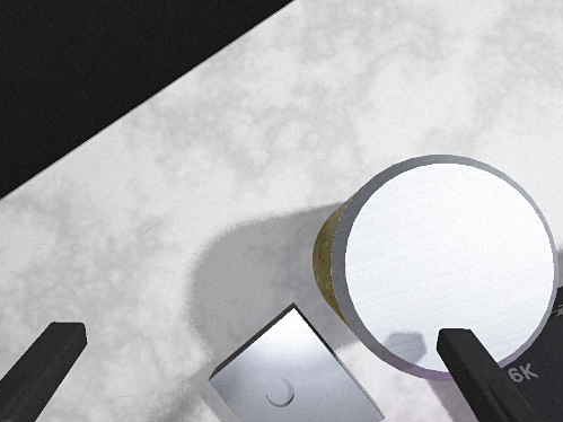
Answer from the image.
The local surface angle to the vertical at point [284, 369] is 90°.
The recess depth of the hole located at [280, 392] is 0.5 centimeters.
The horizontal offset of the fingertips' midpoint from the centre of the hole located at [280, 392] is 4.7 centimeters.
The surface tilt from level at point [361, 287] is 0°.
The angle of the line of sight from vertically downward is 6°.
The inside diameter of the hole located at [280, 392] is 1.4 centimeters.
